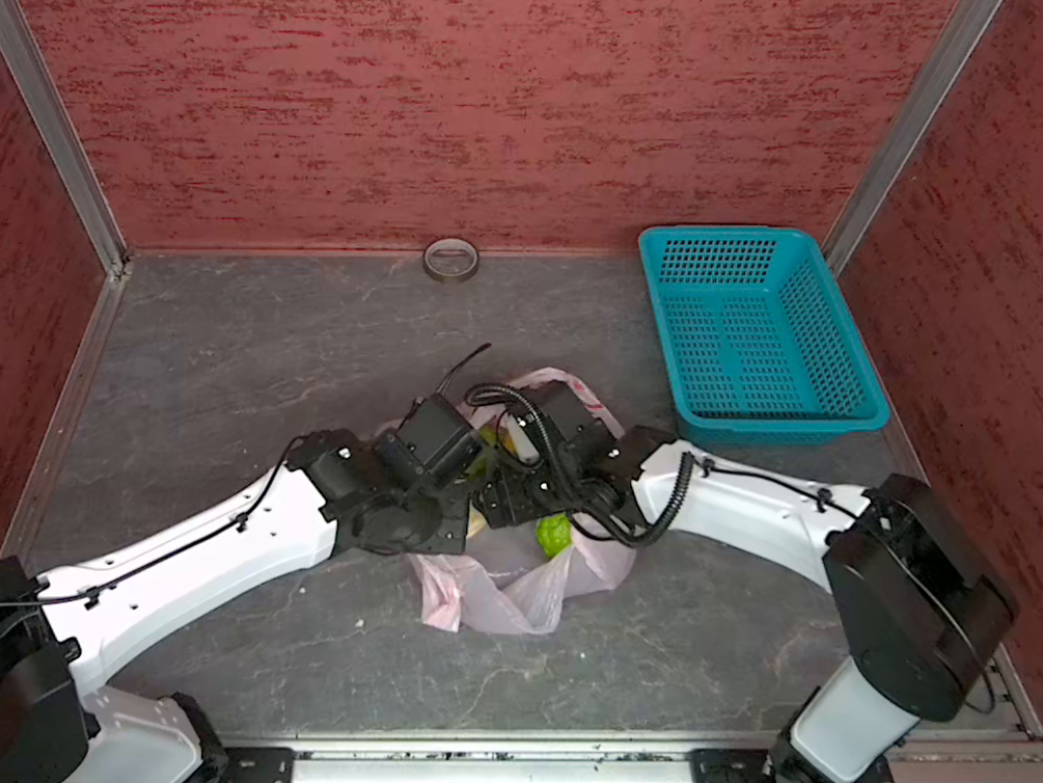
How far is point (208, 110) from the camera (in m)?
1.062
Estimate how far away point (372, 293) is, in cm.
118.9
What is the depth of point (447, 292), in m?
1.204
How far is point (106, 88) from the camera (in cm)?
104.1
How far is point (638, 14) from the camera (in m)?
0.948
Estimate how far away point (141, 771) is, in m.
0.592
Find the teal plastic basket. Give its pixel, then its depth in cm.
(762, 344), 113.0 cm
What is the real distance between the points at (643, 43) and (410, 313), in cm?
50.4
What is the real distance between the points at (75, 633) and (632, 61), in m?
0.904
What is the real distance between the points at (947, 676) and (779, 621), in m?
0.448
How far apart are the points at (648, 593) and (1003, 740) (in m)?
0.393
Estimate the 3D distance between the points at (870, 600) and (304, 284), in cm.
91.3
